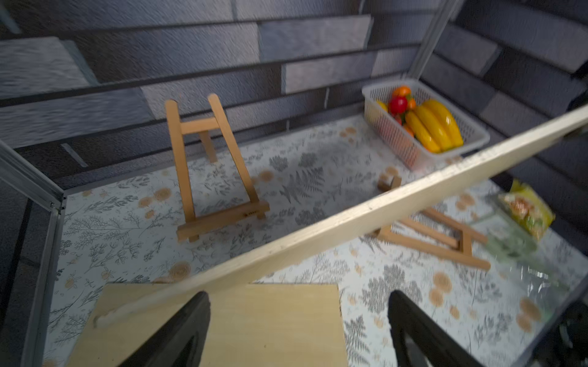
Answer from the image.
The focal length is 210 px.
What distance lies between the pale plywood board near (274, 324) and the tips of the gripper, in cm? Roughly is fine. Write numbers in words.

Thirty-four centimetres

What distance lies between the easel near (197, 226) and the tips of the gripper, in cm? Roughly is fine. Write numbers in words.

Thirty-nine centimetres

